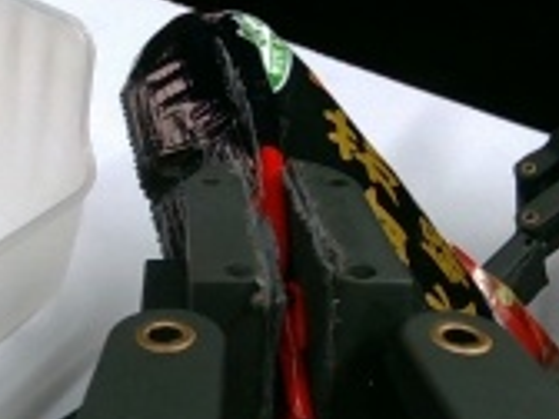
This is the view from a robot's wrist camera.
* **sensor-to-point (x=464, y=174) distance (inches):** 15.3
* **point (x=34, y=171) farther than point (x=214, y=350) by (inches):** 7.2
* **point (x=54, y=134) camera depth (inches):** 9.4
* **point (x=331, y=294) depth (from camera) (inches):** 3.1
* **nearest pick (point (x=467, y=221), point (x=134, y=377)):** point (x=134, y=377)
* **straight-line distance point (x=214, y=350) to point (x=34, y=171) (inches):** 7.9
